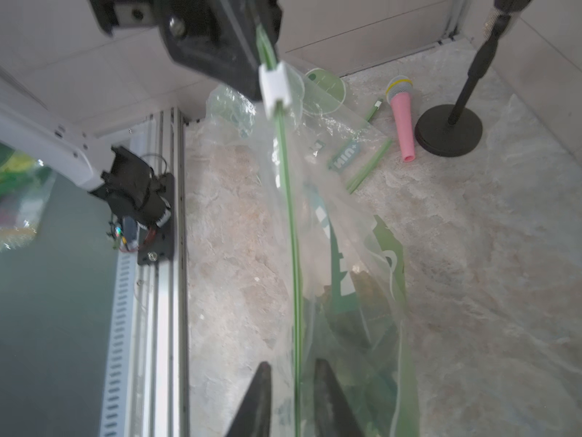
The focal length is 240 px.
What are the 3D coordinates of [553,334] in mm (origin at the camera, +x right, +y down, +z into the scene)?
(359, 147, 325)

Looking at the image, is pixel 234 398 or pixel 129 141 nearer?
pixel 234 398

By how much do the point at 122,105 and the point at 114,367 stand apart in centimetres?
59.4

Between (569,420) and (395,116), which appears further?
(395,116)

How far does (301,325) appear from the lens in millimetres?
125

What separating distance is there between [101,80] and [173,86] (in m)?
0.157

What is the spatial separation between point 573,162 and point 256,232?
0.571 m

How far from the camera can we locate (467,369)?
0.322 meters

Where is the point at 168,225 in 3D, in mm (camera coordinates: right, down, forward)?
(-250, 15, 501)

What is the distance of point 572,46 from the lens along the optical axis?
0.406m

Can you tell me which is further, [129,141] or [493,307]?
[129,141]

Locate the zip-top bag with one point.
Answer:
(350,265)

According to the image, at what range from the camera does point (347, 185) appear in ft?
1.593

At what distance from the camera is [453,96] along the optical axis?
1.793ft

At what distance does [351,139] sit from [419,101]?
17.9 centimetres

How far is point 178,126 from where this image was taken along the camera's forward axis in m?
0.652

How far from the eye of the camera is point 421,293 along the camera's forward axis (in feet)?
1.231

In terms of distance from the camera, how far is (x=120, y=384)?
38.7cm
